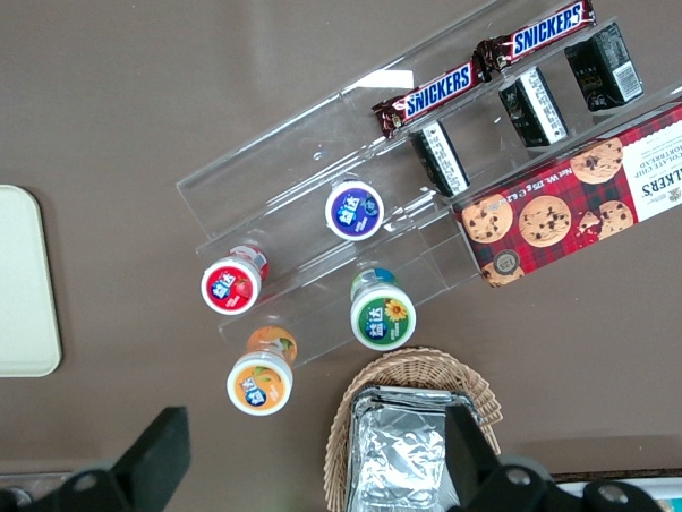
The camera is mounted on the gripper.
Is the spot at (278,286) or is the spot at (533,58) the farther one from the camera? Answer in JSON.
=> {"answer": "spot at (278,286)"}
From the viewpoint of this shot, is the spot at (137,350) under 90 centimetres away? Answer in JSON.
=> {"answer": true}
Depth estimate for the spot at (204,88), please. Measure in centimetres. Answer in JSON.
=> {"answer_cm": 55.4}
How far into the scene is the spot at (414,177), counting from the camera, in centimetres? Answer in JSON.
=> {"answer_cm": 57.5}
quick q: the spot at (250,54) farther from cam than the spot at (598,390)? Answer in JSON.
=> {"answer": false}
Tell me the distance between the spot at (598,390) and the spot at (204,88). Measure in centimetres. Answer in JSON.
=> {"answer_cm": 67.0}
